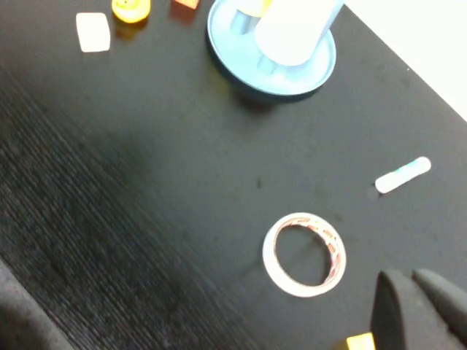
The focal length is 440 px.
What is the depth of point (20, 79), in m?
0.506
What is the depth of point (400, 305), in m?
0.092
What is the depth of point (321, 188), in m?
0.559
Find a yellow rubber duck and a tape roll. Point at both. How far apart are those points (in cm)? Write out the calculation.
Yellow rubber duck: pixel (132, 14), depth ≈ 57.1 cm
Tape roll: pixel (311, 222), depth ≈ 52.5 cm
Difference across the image ≈ 34.5 cm
Depth difference = 57.1 − 52.5 = 4.6 cm
Straight-line distance = √(difference across the image² + depth difference²) = √(34.5² + 4.6²) = 34.8 cm
